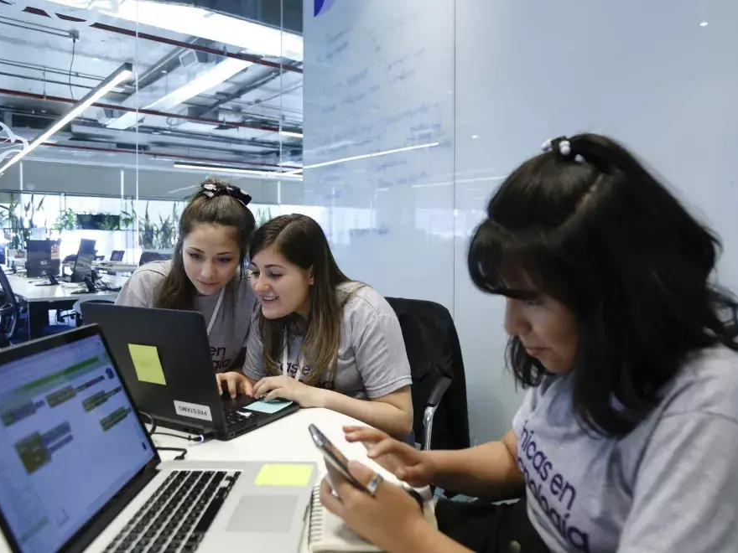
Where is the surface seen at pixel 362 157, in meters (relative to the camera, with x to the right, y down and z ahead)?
(-0.03, -0.66, 2.88)

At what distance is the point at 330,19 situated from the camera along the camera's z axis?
314 centimetres

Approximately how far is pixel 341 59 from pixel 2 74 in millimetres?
4620

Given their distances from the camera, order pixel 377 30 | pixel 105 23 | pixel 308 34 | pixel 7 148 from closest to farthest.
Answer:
pixel 377 30
pixel 308 34
pixel 105 23
pixel 7 148

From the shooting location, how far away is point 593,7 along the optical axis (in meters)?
1.73

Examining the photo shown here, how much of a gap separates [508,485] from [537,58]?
5.14 ft

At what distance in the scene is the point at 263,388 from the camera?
58.6 inches

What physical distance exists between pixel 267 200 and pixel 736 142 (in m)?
7.18

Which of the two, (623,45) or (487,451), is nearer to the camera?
(487,451)

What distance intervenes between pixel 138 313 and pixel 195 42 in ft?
13.6

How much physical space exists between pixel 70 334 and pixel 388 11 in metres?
2.39

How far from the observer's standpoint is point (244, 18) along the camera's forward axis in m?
3.76

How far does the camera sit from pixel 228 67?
197 inches

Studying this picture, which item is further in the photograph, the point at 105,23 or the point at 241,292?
the point at 105,23

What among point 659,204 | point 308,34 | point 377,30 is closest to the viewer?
point 659,204

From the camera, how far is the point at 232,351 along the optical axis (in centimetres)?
190

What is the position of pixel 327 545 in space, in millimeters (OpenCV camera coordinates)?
(-62, 407, 781)

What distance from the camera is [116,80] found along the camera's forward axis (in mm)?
4719

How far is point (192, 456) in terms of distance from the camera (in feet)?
3.74

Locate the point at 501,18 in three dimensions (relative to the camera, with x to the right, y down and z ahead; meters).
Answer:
(0.54, -1.04, 2.05)

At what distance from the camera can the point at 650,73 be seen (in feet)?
5.17

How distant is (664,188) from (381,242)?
2065 millimetres

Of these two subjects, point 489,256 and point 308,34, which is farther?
point 308,34
